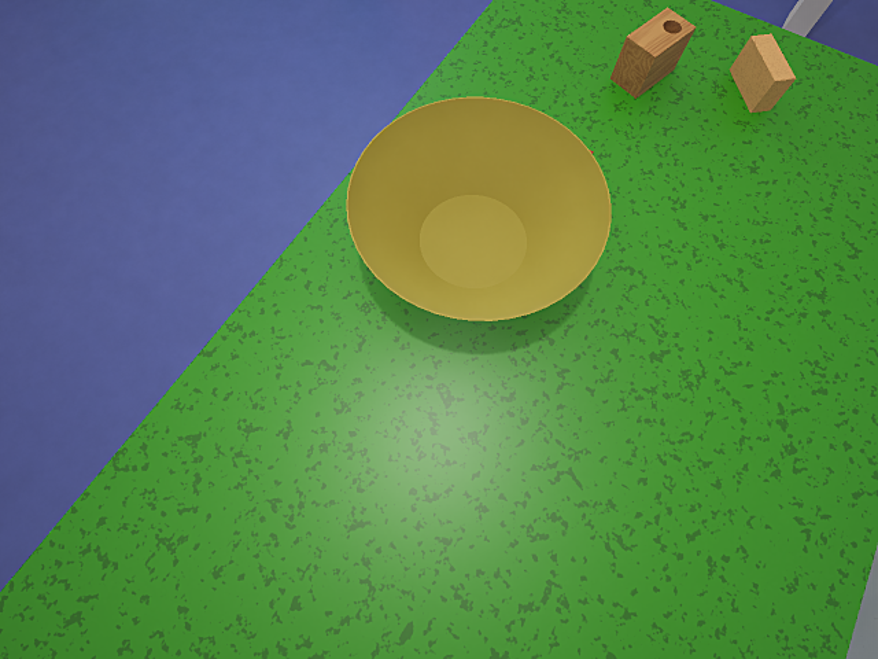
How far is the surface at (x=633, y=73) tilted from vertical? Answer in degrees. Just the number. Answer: 0
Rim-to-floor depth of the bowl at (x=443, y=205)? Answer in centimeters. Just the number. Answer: 6.9
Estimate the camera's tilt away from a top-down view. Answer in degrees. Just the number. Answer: 21
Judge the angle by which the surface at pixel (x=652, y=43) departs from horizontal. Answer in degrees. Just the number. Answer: 1
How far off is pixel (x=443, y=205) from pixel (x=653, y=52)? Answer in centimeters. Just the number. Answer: 27.1
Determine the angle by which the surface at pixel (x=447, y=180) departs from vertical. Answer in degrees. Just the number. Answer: 46
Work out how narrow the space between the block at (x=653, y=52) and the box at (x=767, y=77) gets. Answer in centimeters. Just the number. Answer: 6.5
